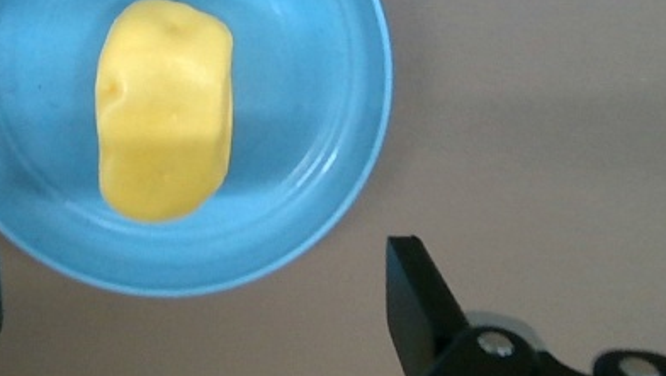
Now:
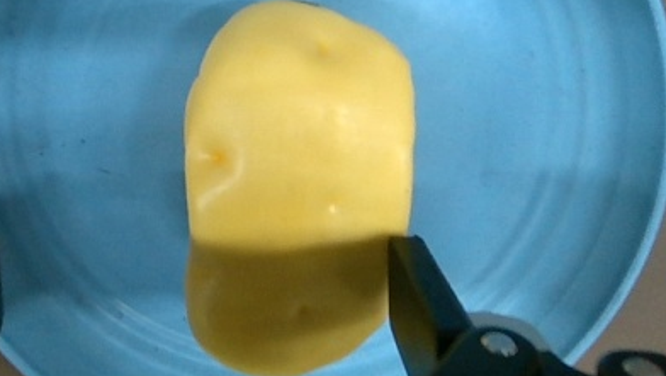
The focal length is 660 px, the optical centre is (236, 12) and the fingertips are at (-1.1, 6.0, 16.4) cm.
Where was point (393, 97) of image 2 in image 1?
[214, 54]
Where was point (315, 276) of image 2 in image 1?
[168, 157]
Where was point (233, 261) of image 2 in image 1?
[122, 148]
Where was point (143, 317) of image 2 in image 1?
[80, 201]
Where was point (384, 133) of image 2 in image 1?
[208, 74]
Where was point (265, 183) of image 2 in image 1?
[137, 102]
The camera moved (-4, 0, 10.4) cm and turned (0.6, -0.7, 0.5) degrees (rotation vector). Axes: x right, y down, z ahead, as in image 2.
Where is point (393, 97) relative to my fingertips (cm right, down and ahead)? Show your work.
In image 1: (214, 54)
Lens distortion: small
With the camera's turn undone = (214, 54) rotated by (-0.6, 0.7, -0.5) degrees = (222, 61)
Disparity in x = 222 - 393 = -171 px
Pixels from centre = 222 - 236 = -14 px
Depth = (focal length × move right - pixels from centre × move ahead) / disparity = (660 × (-4) - (-14) × 10.4) / (-171) = (-2640 - (-145.6)) / (-171) = -2494.4 / (-171) = 14.6 cm
Right of the camera = (x - centre x) × depth / focal length = (393 - 236) × 14.6 / 660 = 3.5 cm
Down from the camera = (y - centre y) × depth / focal length = (97 - 12) × 14.6 / 660 = 1.9 cm
Offset = (right, down, depth) - fingertips = (3.5, 1.9, 14.6) - (-1.1, 6.0, 16.4) = (4.6, -4.1, -1.8) cm
Between the fingers? no
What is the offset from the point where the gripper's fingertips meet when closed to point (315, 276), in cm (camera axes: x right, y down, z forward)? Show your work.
In image 1: (168, 157)
Lens distortion: small
With the camera's turn undone = (168, 157) rotated by (-0.6, 0.7, -0.5) degrees = (177, 165)
Disparity in x = 177 - 315 = -138 px
Pixels from centre = 177 - 236 = -59 px
Depth = (focal length × move right - pixels from centre × move ahead) / disparity = (660 × (-4) - (-59) × 10.4) / (-138) = (-2640 - (-613.6)) / (-138) = -2026.4 / (-138) = 14.7 cm
Right of the camera = (x - centre x) × depth / focal length = (315 - 236) × 14.7 / 660 = 1.8 cm
Down from the camera = (y - centre y) × depth / focal length = (276 - 12) × 14.7 / 660 = 5.9 cm
Offset = (right, down, depth) - fingertips = (1.8, 5.9, 14.7) - (-1.1, 6.0, 16.4) = (2.9, -0.1, -1.7) cm
Between the fingers? maybe
